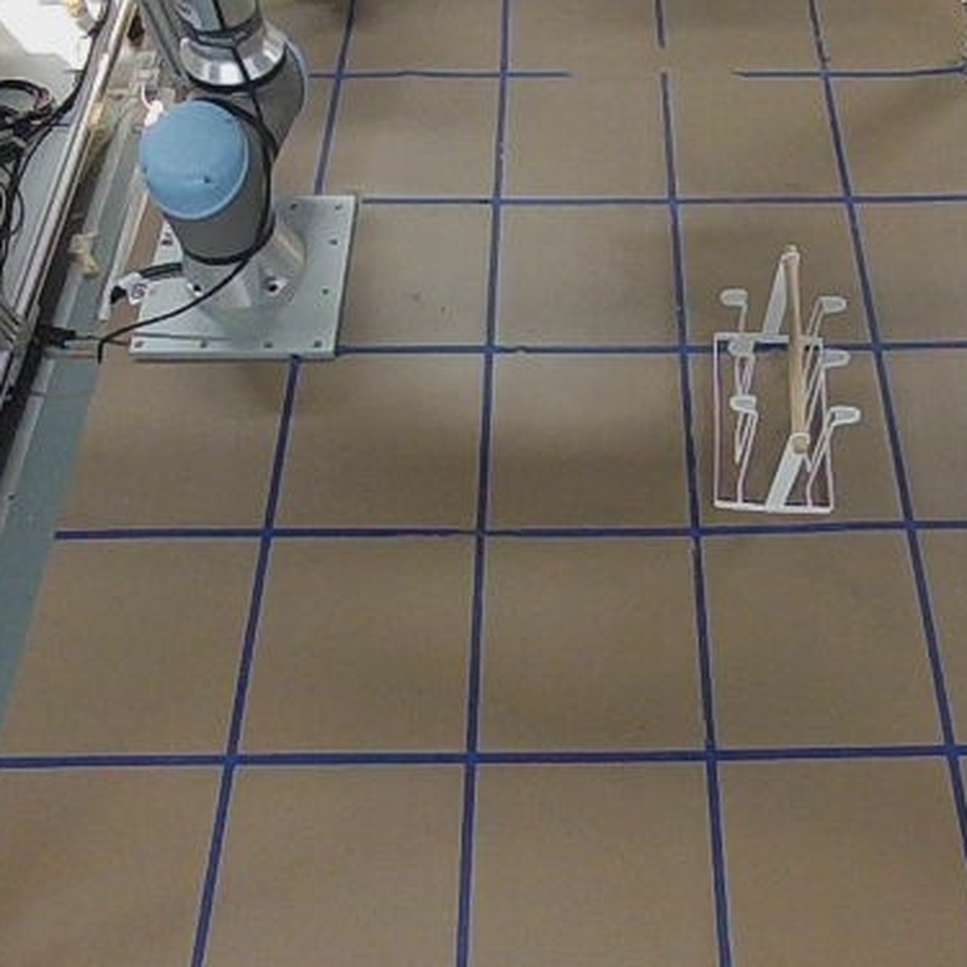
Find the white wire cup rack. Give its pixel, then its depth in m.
(769, 382), 1.146 m
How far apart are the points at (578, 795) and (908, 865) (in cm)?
31.6
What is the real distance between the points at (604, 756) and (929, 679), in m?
0.343
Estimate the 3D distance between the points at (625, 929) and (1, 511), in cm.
165.4
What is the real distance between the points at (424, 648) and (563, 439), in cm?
28.5
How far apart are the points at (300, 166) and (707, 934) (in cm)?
106.8
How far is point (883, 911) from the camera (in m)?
0.875
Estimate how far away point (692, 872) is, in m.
0.893
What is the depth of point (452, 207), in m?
1.294
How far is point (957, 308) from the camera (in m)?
1.208
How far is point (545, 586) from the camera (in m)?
1.031
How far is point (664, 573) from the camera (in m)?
1.038
